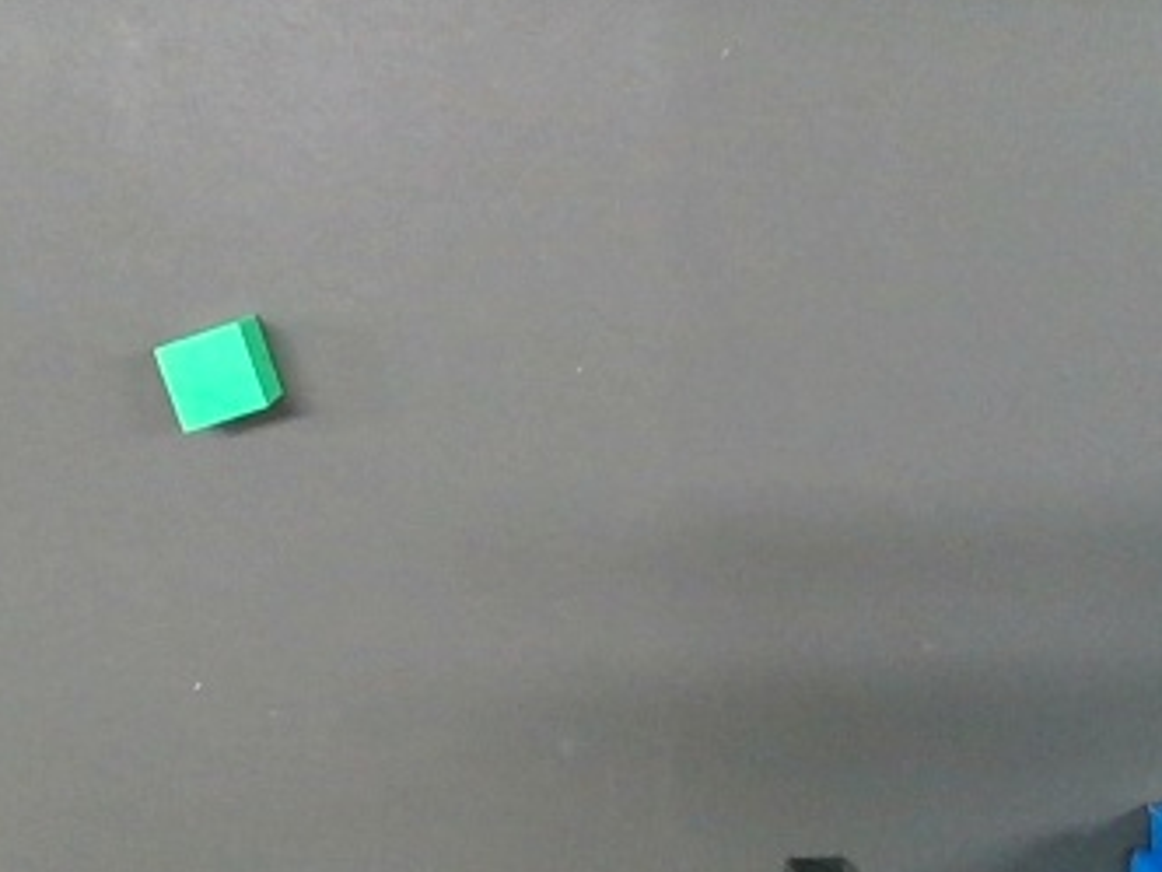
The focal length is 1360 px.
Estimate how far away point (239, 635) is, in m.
0.578
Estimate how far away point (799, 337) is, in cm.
54.4
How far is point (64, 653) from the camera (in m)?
0.583
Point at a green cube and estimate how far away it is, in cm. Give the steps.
Pixel: (222, 372)
Endpoints: (170, 391), (270, 358)
Size in the image = √((270 − 170)² + (391 − 358)²) = 105 px
Real size ≈ 4.1 cm
Depth = focal length × real size / size in the image = 1360 × 4.1 / 105 = 53.1 cm
